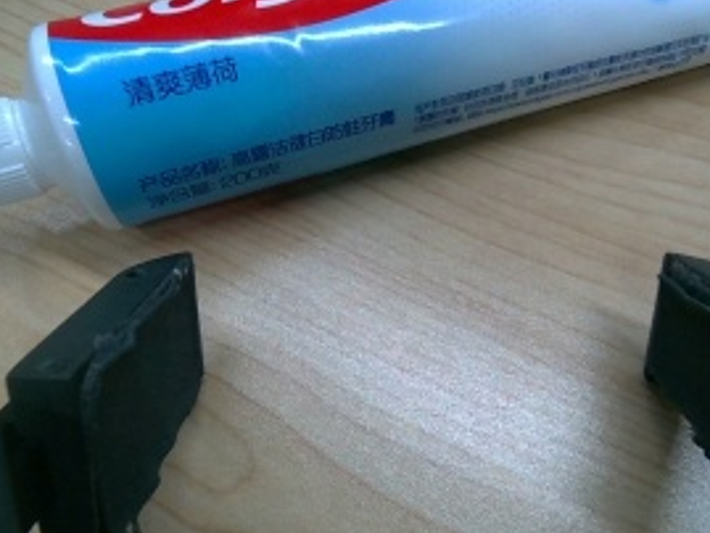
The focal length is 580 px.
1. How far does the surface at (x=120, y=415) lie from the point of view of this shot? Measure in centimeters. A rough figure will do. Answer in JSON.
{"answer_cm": 7}
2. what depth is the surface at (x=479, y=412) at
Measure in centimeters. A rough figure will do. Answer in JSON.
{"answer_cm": 10}
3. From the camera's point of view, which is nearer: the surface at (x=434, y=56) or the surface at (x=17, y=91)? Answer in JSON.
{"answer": "surface at (x=434, y=56)"}
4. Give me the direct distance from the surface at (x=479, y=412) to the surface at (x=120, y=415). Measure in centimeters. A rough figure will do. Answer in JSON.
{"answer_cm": 6}
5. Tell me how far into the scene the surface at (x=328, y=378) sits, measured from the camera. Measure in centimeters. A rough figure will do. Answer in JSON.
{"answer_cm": 10}
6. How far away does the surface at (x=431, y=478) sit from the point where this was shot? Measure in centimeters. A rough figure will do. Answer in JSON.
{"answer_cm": 10}
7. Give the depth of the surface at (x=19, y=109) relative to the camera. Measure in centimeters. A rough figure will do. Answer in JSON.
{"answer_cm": 10}
